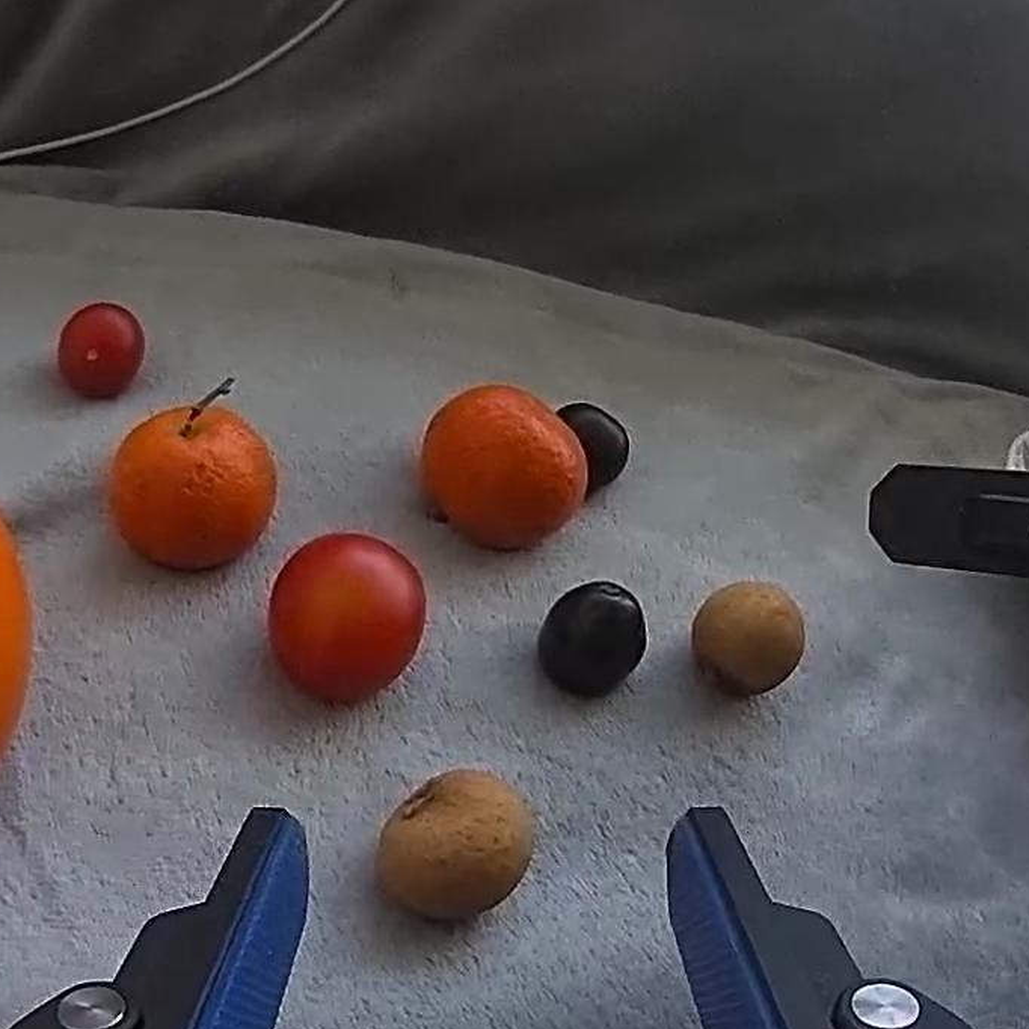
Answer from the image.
Input: how wide would u say the small red tomato @ (x=343, y=599) is
(Unit: metres) Tell me briefly.
Output: 0.031 meters, roughly.
Input: Edge to edge, how wide is the dark round cherry-like fruit @ (x=595, y=632), in metres? Tell me briefly.
Output: I'd put it at 0.023 meters.
